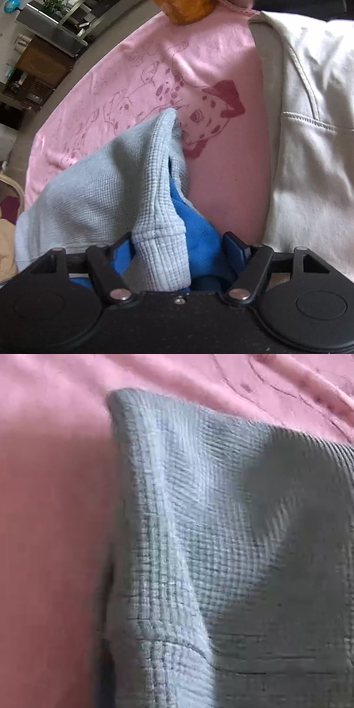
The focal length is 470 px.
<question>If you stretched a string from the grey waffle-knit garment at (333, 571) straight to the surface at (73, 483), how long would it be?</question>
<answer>The actual distance between the grey waffle-knit garment at (333, 571) and the surface at (73, 483) is close to 0.116 metres.</answer>
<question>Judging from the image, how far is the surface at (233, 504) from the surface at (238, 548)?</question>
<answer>The distance from the surface at (233, 504) to the surface at (238, 548) is 0.019 metres.</answer>
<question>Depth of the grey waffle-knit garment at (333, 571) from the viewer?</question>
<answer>From the viewpoint of this photo, the grey waffle-knit garment at (333, 571) is 0.167 metres away.</answer>
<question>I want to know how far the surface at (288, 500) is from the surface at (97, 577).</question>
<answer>Measured point to point, the surface at (288, 500) and the surface at (97, 577) are 0.082 metres apart.</answer>
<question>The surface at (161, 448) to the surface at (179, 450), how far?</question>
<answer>The distance from the surface at (161, 448) to the surface at (179, 450) is 0.010 metres.</answer>
